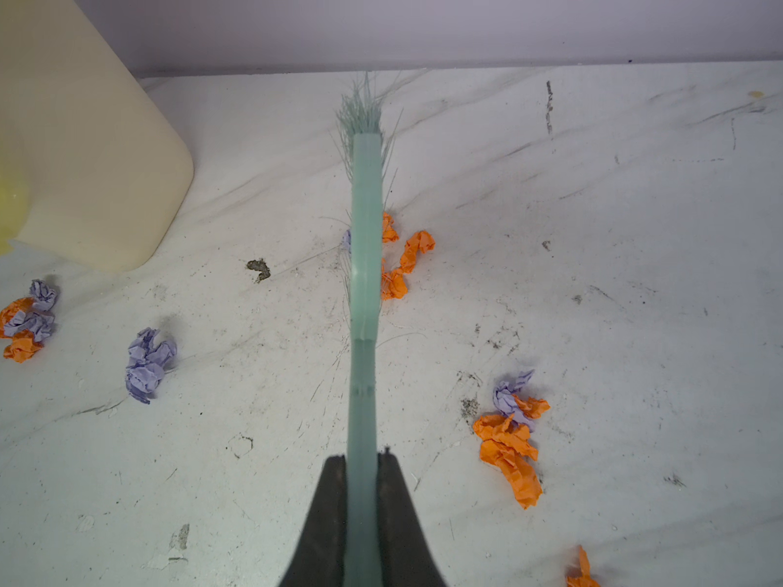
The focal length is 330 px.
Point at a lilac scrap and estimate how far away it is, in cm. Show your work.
Position in the image: (146, 359)
Edge pixels: (129, 355), (164, 374)
Size in the image = √((164 - 129)² + (374 - 355)²) = 40 px
Real size ≈ 3.6 cm
Distance from the camera = focal length × real size / size in the image = 330 × 3.6 / 40 = 29.7 cm
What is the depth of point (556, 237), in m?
0.330
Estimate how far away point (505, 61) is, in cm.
42.4
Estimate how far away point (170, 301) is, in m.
0.377
